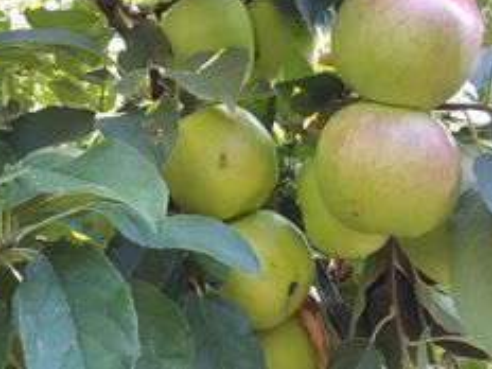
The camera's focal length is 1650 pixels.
How far is the apple @ (406, 39) from me, looking through this camera, in millimetres? Answer in a sentence.
The apple @ (406, 39) sits about 807 mm away.
